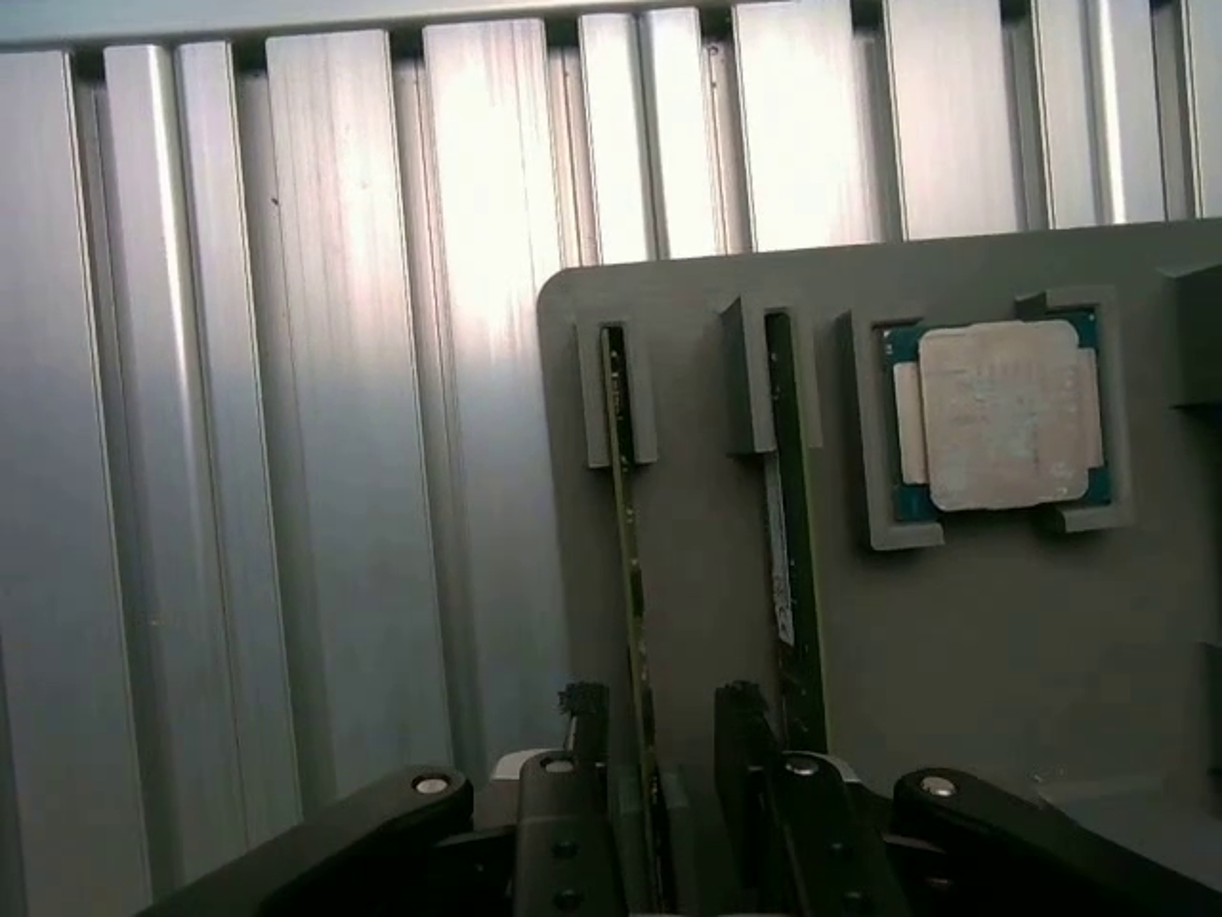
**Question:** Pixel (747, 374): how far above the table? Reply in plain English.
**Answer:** It's 1.1 in up.

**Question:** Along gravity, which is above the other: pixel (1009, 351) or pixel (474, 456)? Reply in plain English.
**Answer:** Pixel (1009, 351) is higher.

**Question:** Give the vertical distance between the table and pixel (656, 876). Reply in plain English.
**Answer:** Its height is 1.0 in.

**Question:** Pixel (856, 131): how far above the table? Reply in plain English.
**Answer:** Its height is 0.0 in.

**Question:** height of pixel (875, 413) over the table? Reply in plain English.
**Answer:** Its height is 0.7 in.

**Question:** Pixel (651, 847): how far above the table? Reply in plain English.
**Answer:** Its height is 1.0 in.

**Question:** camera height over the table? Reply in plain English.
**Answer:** It's 7.6 in up.

